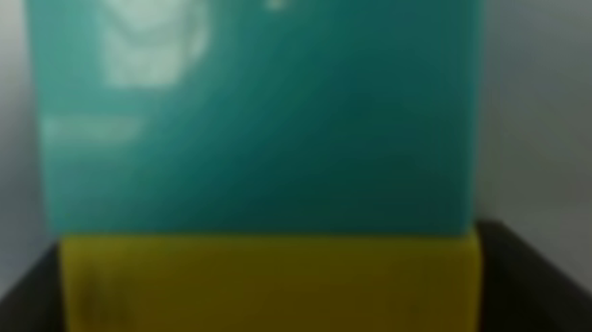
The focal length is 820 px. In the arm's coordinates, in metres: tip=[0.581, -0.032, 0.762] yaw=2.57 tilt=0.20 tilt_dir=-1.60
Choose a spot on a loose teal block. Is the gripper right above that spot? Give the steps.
Loose teal block: at (250, 8)
Where the gripper would land: (263, 267)
Offset right in the image: about 0.000 m
Offset up in the image: about 0.043 m
Image right, in the arm's axes = (cos(yaw), sin(yaw)) = (cos(2.57), sin(2.57)) = (-0.841, 0.541)
Image up, in the arm's axes = (-sin(yaw), cos(yaw)) = (-0.541, -0.841)
Move = offset right * image right + offset up * image up = 0.000 * (-0.841, 0.541) + 0.043 * (-0.541, -0.841) = (-0.023, -0.036) m
New position = tip + move = (0.581, -0.032) + (-0.023, -0.036) = (0.558, -0.068) m
Length of the move = sqrt((-0.023)^2 + (-0.036)^2) = 0.043 m
Lined up (within 0.02 m)? 0.043 >= 0.02, so no
